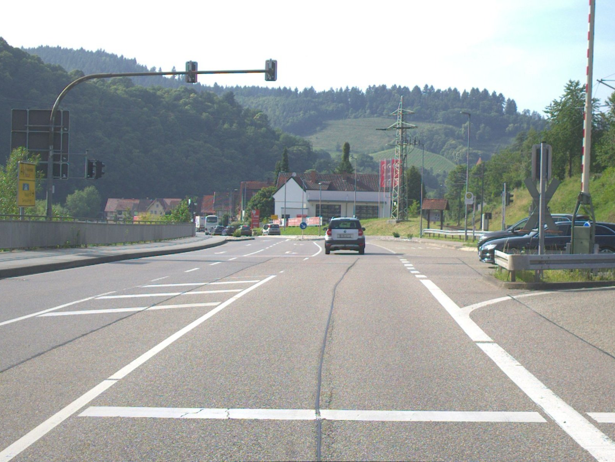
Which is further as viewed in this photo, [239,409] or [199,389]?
[199,389]

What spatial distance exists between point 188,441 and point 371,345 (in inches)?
263

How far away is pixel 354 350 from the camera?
1462cm

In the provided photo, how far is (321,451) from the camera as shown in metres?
8.42

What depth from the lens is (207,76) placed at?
161ft

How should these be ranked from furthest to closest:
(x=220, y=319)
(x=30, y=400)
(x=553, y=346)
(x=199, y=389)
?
(x=220, y=319) > (x=553, y=346) > (x=199, y=389) > (x=30, y=400)

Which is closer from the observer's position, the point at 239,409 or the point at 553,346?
the point at 239,409

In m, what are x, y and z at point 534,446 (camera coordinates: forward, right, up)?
(8.60, 1.49, -1.40)

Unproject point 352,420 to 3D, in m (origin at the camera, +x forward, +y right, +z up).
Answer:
(9.57, 0.33, -1.37)

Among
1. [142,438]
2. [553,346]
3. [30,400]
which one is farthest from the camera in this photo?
[553,346]

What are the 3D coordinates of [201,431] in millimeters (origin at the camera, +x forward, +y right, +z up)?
(9105, -731, -1373)

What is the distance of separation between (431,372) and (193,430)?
3.86m

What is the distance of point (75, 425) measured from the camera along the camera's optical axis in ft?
30.4

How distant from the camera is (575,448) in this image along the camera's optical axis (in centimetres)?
853

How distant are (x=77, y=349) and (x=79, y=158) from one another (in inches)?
1404

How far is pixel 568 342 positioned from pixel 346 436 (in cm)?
735

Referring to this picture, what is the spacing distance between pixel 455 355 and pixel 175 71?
118 ft

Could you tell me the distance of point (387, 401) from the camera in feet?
34.9

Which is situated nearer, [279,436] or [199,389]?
[279,436]

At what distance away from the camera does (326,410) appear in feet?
33.7

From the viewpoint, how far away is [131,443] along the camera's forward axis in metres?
8.59

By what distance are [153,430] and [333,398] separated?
6.70 feet

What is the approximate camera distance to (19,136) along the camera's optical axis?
1943 inches
